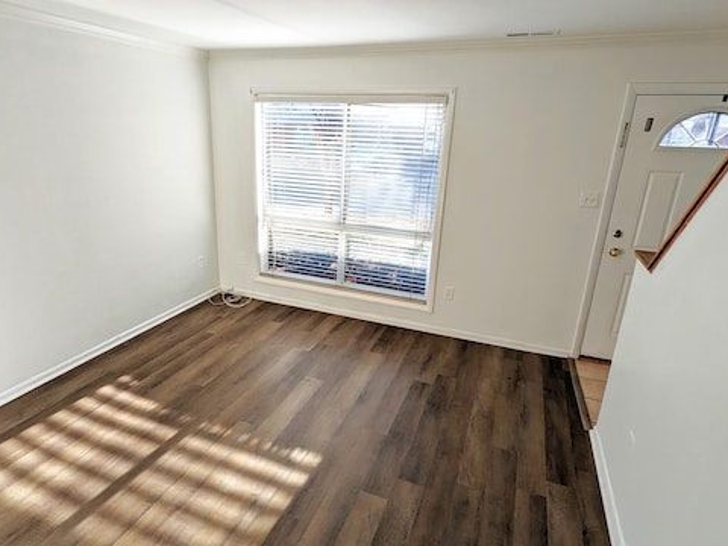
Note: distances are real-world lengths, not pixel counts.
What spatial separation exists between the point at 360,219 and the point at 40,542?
3.03 m

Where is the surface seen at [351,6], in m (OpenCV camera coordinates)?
(-0.07, -1.36, 2.28)

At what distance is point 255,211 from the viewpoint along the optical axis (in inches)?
164

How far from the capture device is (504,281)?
364 centimetres

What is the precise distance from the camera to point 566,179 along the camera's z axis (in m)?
3.31

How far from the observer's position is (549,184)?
3353 mm

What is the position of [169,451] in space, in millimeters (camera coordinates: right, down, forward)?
(-1048, 955, 2299)

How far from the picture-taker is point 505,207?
348cm

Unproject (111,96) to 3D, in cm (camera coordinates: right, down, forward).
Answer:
(-176, -123, 294)

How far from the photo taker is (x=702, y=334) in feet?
5.12

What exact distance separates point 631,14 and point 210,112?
317cm

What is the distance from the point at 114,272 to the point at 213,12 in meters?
1.95

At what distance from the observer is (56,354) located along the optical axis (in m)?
2.85

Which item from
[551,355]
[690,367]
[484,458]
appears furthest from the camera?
[551,355]

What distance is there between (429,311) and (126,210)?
2581 millimetres

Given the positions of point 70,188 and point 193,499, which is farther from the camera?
point 70,188

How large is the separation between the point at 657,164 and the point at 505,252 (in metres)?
1.10

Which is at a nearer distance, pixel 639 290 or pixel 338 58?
pixel 639 290

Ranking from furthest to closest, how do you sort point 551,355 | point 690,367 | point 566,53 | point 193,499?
point 551,355 → point 566,53 → point 193,499 → point 690,367

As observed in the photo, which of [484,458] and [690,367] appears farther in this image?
[484,458]

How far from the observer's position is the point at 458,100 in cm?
336

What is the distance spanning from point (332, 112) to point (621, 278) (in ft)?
8.30

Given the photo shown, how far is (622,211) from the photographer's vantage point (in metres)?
3.28
